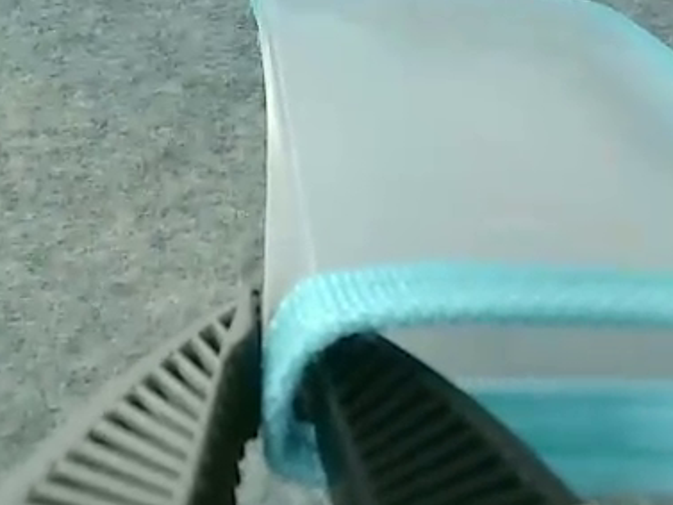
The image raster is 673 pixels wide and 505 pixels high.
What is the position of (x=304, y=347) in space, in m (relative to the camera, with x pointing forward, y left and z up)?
(0.116, 0.005, -0.013)

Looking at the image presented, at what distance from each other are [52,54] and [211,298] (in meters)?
0.110

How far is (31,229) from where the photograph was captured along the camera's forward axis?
0.233 metres

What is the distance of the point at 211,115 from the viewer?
0.828ft

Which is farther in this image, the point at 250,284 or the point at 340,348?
the point at 250,284

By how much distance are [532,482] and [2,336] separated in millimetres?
168

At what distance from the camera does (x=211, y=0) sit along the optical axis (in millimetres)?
279

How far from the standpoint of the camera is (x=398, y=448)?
0.098 meters

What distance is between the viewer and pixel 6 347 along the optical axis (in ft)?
0.703

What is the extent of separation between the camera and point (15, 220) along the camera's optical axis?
0.769 feet

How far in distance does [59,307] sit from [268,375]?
0.386 ft

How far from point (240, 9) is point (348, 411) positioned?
0.667 ft

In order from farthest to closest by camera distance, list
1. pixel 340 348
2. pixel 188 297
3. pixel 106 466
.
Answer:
pixel 188 297, pixel 340 348, pixel 106 466

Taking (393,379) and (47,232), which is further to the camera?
(47,232)

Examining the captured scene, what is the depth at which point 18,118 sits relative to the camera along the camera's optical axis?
253mm

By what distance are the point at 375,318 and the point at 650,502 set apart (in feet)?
0.365

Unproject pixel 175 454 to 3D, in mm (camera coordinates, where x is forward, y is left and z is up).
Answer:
(96, 19, -23)

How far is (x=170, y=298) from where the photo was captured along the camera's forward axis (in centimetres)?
22.0

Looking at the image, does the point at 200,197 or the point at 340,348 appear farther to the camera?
the point at 200,197

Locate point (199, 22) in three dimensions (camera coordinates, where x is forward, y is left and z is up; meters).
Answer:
(0.274, 0.047, 0.079)

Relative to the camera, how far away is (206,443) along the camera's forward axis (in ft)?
0.322

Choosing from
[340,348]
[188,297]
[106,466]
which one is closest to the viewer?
[106,466]

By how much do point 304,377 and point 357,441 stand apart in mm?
22
